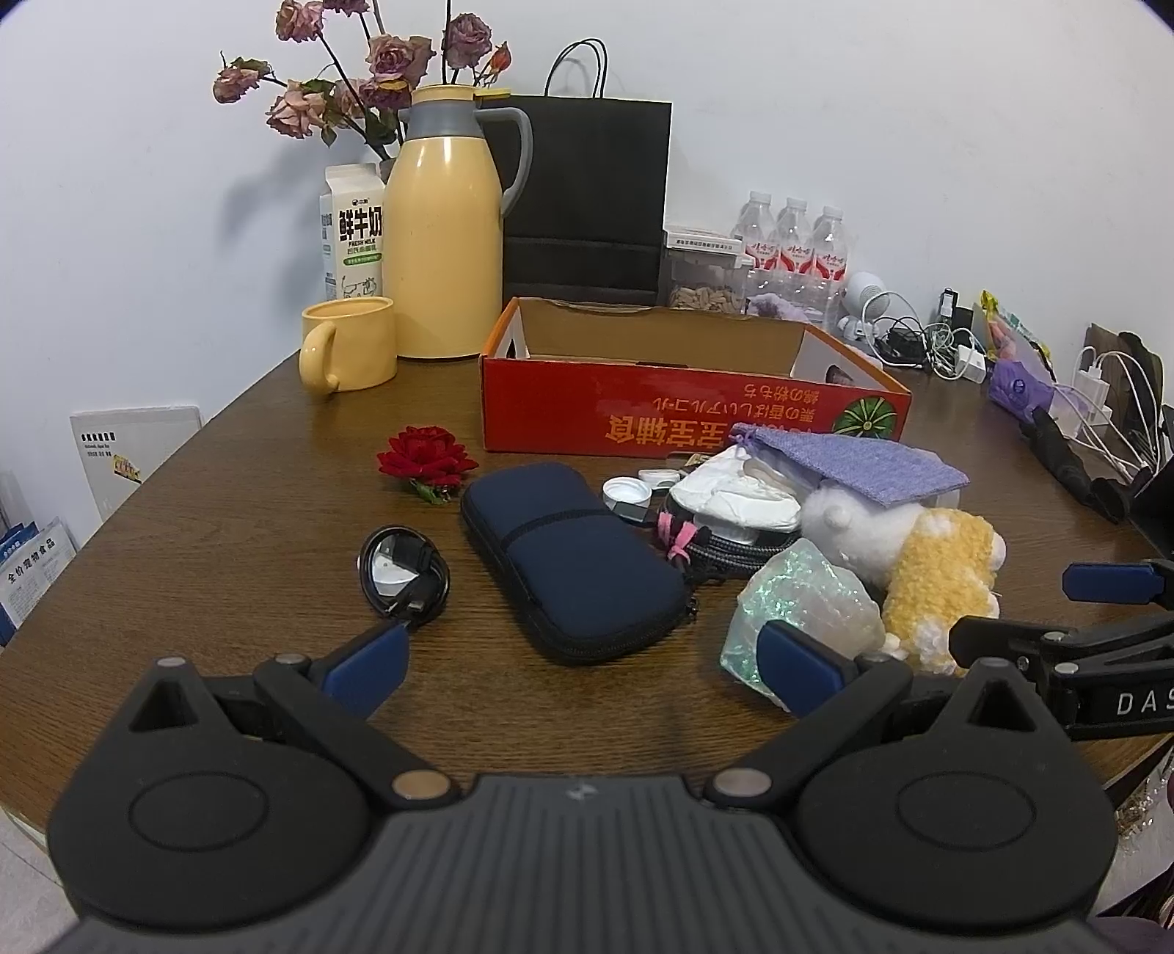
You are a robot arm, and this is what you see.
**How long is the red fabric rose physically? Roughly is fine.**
Around 6 centimeters.

